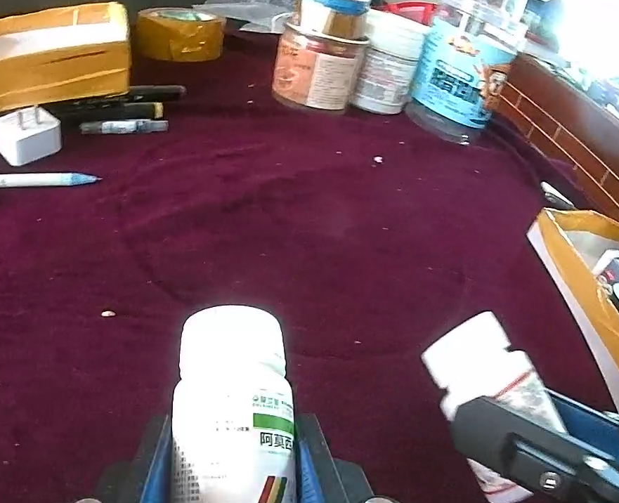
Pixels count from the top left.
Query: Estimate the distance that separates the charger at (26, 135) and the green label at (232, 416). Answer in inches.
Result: 9.7 in
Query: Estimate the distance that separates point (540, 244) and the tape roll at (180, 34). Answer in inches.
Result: 16.5 in
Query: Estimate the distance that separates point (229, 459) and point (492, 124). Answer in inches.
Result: 20.7 in
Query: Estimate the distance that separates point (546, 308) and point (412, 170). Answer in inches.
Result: 6.4 in
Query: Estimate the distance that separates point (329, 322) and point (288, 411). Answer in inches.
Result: 4.3 in
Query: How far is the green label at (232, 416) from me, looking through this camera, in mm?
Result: 95 mm
